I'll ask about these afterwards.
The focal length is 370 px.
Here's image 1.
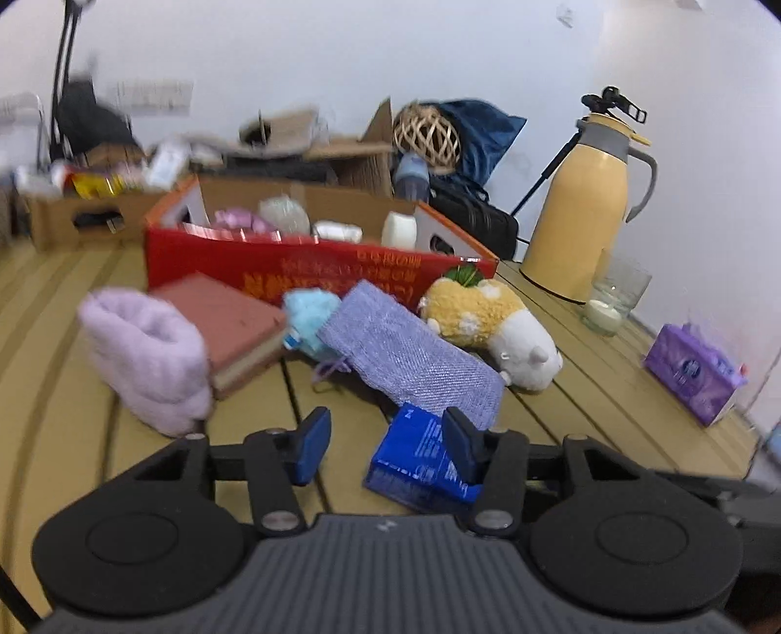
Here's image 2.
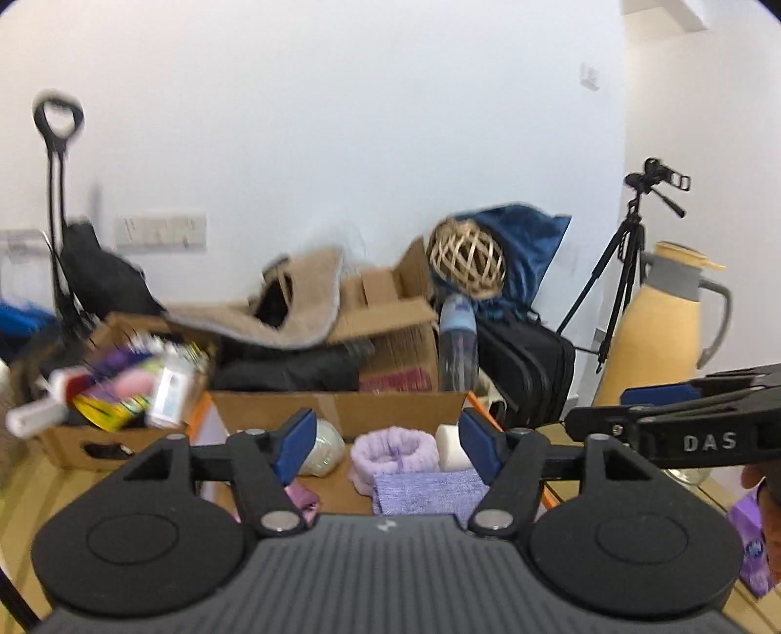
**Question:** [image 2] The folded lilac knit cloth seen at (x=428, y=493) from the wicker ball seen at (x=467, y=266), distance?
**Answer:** ~632 millimetres

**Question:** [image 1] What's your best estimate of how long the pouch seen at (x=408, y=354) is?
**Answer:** ~129 millimetres

